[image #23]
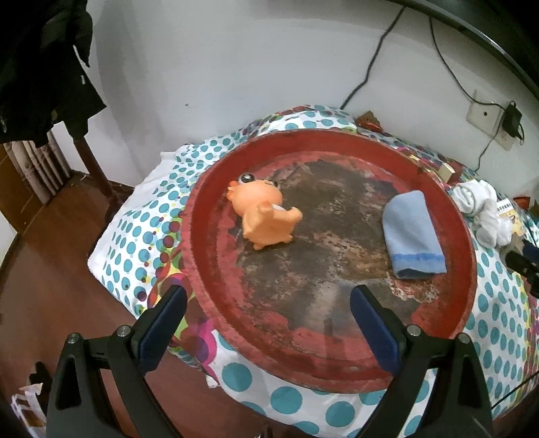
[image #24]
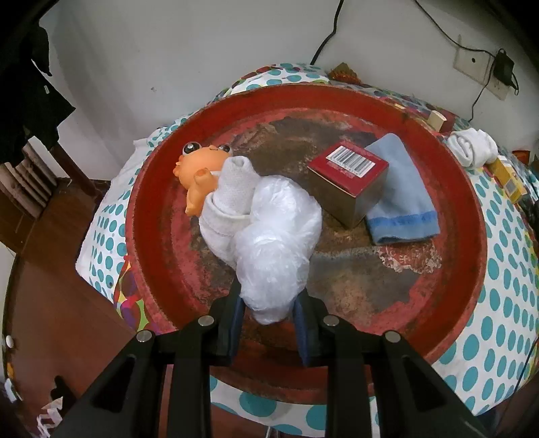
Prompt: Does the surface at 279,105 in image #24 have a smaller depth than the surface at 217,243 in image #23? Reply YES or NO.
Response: NO.

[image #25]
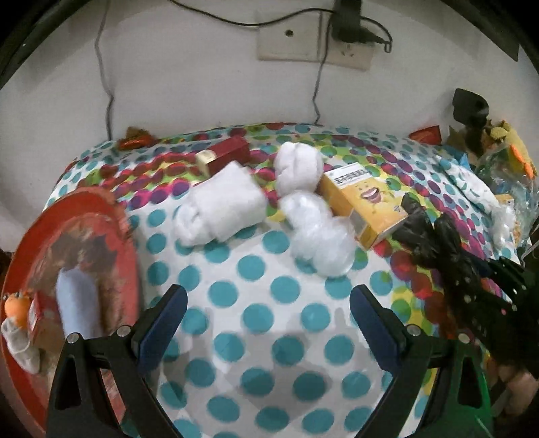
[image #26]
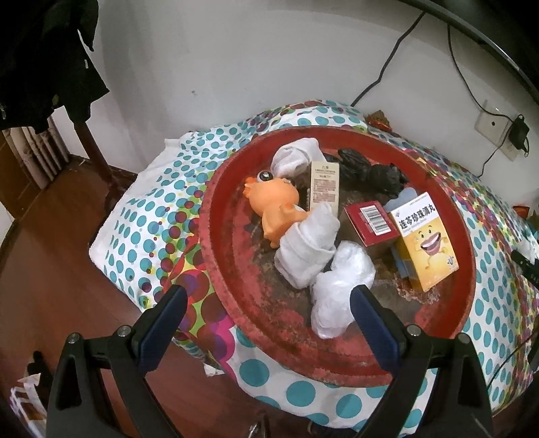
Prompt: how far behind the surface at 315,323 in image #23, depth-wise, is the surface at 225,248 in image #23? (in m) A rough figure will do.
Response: Around 0.05 meters.

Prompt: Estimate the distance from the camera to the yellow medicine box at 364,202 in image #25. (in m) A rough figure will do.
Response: Around 0.18 meters.

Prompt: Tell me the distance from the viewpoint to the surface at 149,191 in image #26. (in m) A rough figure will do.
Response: Around 0.45 meters.

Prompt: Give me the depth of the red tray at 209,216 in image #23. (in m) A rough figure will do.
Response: Around 0.22 meters.

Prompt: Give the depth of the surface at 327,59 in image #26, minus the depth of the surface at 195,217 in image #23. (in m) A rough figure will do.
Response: 0.13 meters.

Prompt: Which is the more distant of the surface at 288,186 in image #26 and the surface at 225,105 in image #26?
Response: The surface at 225,105 in image #26.

